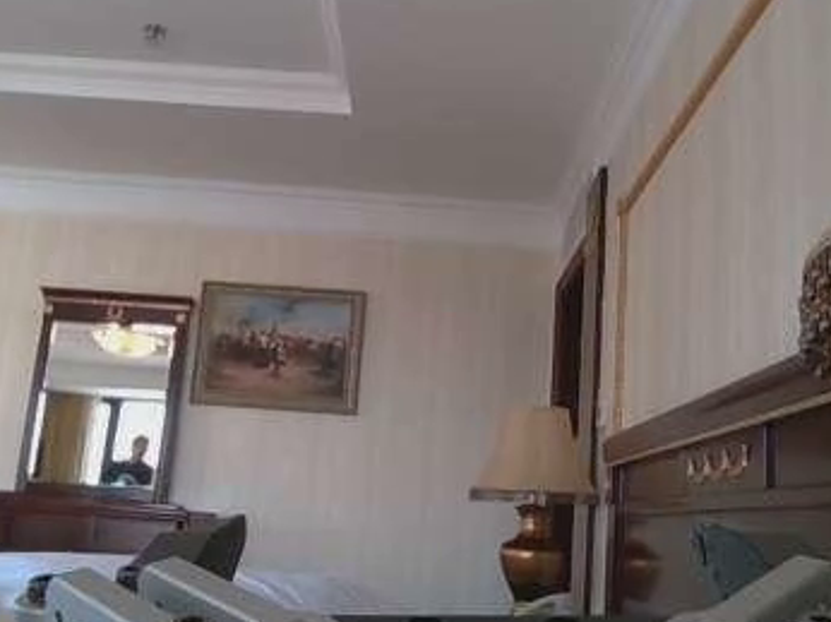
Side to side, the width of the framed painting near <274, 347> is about 0.76 metres.
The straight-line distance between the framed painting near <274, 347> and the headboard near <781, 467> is 3.32 metres.
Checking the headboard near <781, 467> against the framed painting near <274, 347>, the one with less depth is the headboard.
